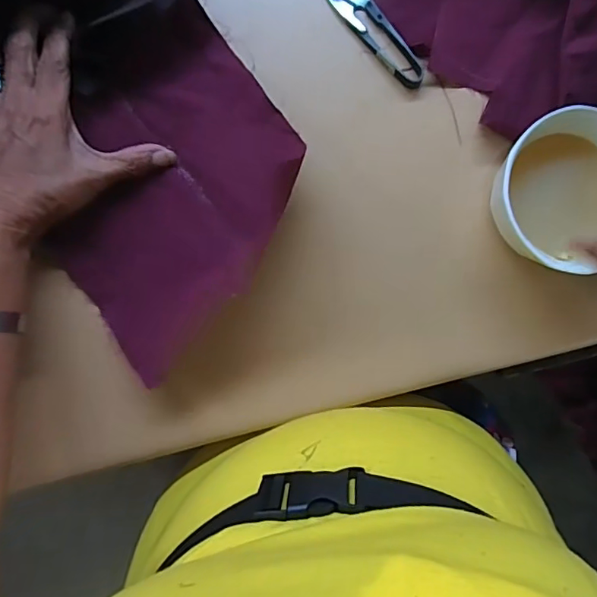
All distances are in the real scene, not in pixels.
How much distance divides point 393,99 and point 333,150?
6.0 centimetres

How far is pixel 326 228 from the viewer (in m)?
0.340

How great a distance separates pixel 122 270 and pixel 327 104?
0.181 metres

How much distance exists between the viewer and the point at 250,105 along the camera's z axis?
33.2 cm

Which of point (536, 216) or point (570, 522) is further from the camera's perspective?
point (570, 522)

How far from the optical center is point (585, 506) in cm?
116.1

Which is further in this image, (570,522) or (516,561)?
(570,522)

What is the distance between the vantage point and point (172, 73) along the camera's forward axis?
340mm

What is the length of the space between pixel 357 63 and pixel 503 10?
0.114m

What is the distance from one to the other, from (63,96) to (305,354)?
0.222 m

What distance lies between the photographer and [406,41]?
1.109ft

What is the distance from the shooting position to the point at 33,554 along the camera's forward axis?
564 millimetres

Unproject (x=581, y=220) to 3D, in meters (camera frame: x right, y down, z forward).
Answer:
(0.201, -0.055, 0.322)

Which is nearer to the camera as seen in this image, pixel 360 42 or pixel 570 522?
pixel 360 42

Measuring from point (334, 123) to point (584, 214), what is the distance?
18.8 cm

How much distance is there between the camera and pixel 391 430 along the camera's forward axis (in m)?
0.297

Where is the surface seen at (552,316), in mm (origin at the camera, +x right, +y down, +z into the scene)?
(192, 13, 346)

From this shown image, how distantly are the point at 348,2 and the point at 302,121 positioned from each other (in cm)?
9.0

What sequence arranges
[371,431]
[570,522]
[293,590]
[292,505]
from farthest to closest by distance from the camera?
[570,522], [371,431], [292,505], [293,590]

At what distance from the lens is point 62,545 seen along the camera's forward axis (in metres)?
0.582

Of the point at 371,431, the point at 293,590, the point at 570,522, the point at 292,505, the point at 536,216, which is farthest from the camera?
the point at 570,522

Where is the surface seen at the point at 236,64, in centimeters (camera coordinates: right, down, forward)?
(-3.7, -15.7, 33.7)

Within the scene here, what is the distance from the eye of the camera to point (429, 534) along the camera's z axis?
0.204 m
